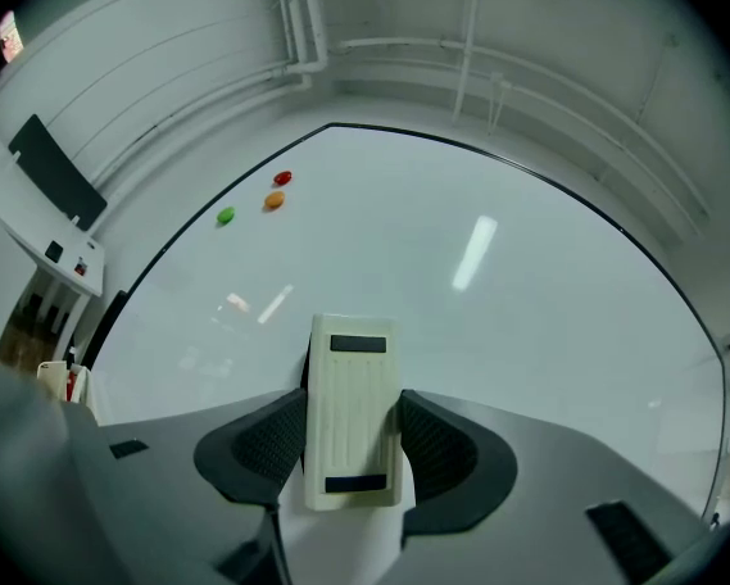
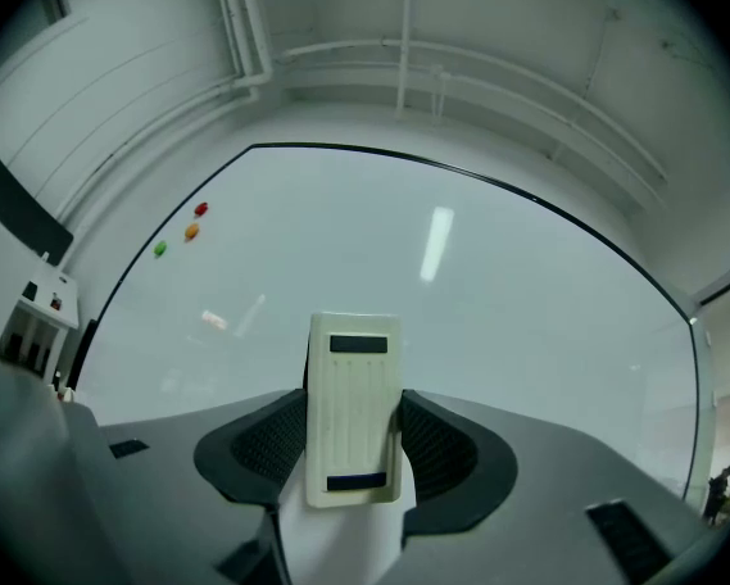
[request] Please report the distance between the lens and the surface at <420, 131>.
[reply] 1.09 m
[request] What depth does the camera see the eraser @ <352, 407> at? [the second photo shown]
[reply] 0.10 m
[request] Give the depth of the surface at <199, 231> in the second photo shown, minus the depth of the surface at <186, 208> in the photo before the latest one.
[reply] -0.06 m
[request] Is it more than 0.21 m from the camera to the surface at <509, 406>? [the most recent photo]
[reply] No
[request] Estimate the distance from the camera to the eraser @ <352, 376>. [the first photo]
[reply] 0.09 m
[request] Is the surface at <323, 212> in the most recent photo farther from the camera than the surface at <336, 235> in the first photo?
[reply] Yes
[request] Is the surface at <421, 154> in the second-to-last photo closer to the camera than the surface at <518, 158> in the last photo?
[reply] Yes
